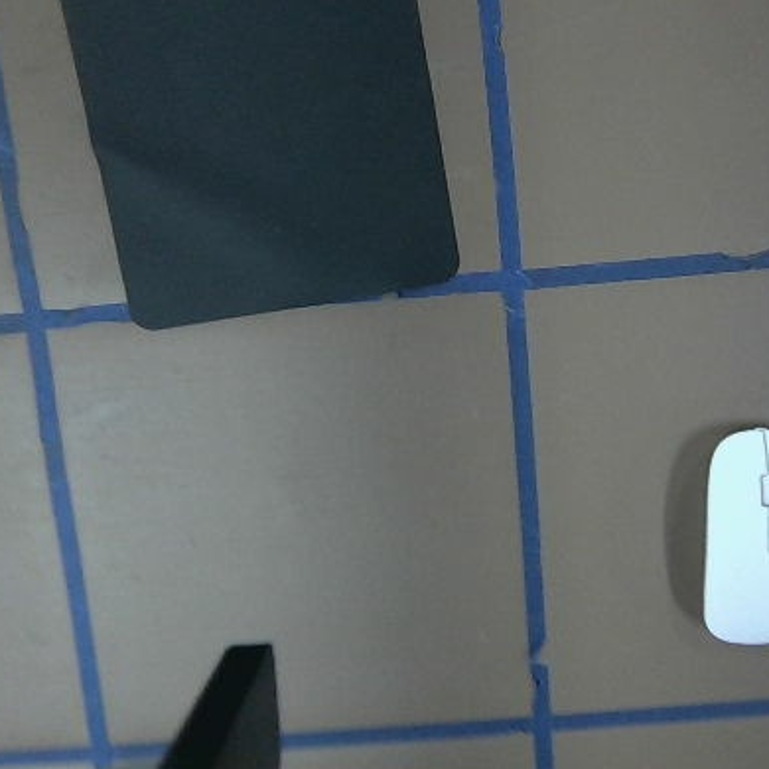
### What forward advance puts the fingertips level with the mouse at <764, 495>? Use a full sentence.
Moving straight along its axis, the tool tip reaches the level of the mouse at <764, 495> after 28.6 centimeters.

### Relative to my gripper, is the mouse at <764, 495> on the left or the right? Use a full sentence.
The mouse at <764, 495> lies to the gripper's right.

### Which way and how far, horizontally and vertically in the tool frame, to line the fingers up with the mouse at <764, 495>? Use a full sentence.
The sideways and vertical offset from the gripper's axis to the mouse at <764, 495> is 12.6 centimeters right and 5.2 centimeters down.

